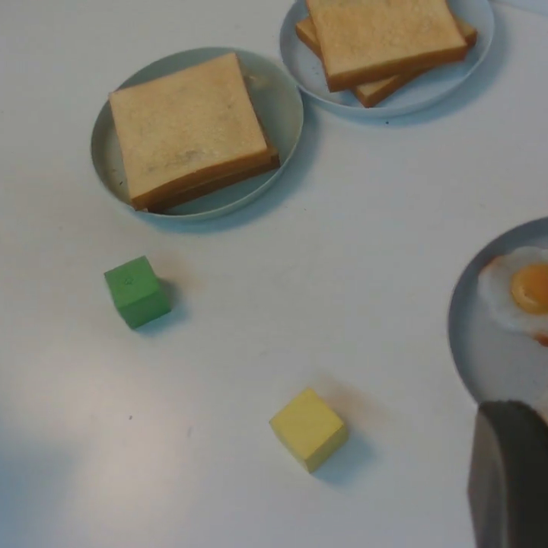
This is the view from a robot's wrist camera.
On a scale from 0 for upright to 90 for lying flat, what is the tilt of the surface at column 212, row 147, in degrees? 86 deg
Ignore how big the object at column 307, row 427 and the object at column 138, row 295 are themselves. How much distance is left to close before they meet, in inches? 5.2 inches
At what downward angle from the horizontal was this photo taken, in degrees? 58 deg
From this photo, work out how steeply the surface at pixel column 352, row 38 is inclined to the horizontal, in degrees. 1 deg
